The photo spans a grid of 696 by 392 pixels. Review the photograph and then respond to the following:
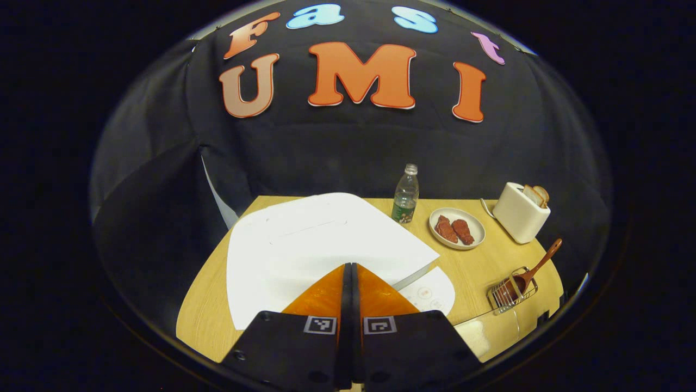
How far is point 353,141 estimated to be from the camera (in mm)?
579

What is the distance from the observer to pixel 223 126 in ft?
1.952

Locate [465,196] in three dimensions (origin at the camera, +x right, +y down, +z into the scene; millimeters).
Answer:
(541, -12, 668)

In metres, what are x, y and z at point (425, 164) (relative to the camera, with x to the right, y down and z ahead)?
(0.295, -0.149, 0.605)

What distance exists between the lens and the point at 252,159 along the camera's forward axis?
675 mm

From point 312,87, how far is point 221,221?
94.7 cm

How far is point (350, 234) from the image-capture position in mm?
212

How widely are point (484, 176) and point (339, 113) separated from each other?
0.683 m

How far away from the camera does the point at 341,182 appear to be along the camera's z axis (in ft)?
2.254

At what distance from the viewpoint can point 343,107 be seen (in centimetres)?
50.4

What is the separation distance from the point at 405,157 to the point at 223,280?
729mm

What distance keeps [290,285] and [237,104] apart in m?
0.753

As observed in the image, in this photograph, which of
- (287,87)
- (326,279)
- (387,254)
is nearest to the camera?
(326,279)

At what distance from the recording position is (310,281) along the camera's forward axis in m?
0.148

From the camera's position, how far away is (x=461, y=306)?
0.783ft

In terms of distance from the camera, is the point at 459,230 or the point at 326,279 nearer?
the point at 326,279

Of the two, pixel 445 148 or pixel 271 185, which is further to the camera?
pixel 271 185
